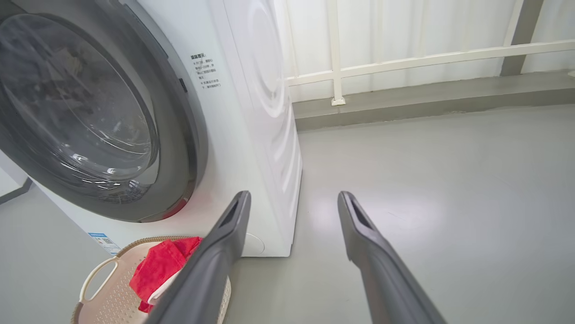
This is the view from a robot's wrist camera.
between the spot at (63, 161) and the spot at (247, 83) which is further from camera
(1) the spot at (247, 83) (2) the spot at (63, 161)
(2)
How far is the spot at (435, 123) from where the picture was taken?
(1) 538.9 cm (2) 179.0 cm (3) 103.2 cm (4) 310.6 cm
(3)
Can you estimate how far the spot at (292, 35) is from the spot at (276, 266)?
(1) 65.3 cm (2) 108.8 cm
(2)
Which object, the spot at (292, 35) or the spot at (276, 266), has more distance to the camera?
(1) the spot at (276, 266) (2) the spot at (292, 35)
(2)
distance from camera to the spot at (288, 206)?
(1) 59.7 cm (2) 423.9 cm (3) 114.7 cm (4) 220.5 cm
(1)
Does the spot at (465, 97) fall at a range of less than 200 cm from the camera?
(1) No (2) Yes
(2)
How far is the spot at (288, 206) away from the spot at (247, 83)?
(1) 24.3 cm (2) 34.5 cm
(2)
